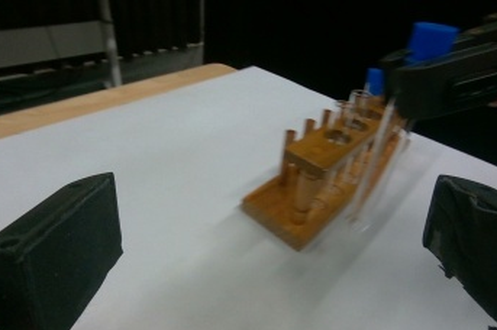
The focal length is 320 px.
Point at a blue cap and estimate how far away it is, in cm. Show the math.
Position in the image: (432, 38)
Edges: (430, 58), (436, 24)
Apparent size = sqrt((436 - 430)^2 + (58 - 24)^2) = 35 px
Physical size: about 1.4 cm
Depth = focal length * physical size / apparent size = 320 * 1.4 / 35 = 12.8 cm
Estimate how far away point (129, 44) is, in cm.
217.2
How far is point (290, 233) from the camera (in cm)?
25.7
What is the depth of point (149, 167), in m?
0.33
